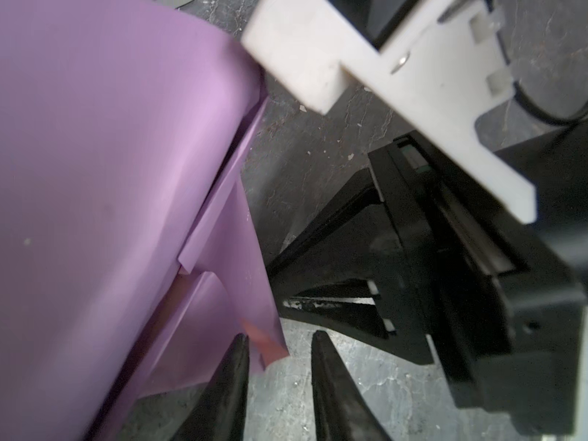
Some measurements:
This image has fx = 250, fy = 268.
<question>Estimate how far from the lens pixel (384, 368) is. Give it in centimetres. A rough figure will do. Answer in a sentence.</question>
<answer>The estimated depth of pixel (384, 368) from the camera is 16 centimetres.</answer>
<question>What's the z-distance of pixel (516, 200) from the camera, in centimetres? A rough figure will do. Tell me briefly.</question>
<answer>The range from the camera to pixel (516, 200) is 7 centimetres.</answer>
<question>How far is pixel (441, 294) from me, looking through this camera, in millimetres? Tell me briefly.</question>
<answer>Along the camera's viewing axis, pixel (441, 294) is 86 millimetres out.</answer>
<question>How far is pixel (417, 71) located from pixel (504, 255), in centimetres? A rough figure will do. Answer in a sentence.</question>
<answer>Taking depth into account, pixel (417, 71) and pixel (504, 255) are 5 centimetres apart.</answer>
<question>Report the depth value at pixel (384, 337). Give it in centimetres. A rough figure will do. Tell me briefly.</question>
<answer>Pixel (384, 337) has a depth from the camera of 11 centimetres.</answer>
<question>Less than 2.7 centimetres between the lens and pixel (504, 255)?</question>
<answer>No.</answer>
